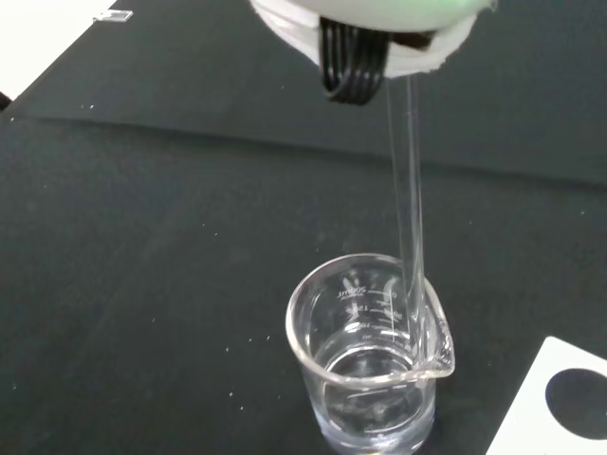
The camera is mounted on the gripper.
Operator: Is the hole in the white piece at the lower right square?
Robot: No, it's round.
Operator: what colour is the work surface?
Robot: The work surface is black.
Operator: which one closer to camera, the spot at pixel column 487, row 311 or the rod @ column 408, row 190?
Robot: The spot at pixel column 487, row 311
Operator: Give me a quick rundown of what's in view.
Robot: A clear glass beaker with printed markings sits on a dark surface, with a clear rod reaching down into it from the gripper at the top. Part of a flat white piece with a round hole shows at the lower right. There's a bright white area in the top left corner with a small clear object by its edge.
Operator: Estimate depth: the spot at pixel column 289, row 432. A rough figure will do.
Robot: 32 centimetres
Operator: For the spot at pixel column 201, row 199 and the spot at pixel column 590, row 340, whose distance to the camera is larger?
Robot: The spot at pixel column 201, row 199
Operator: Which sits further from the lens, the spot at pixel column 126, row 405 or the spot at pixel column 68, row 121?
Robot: The spot at pixel column 68, row 121
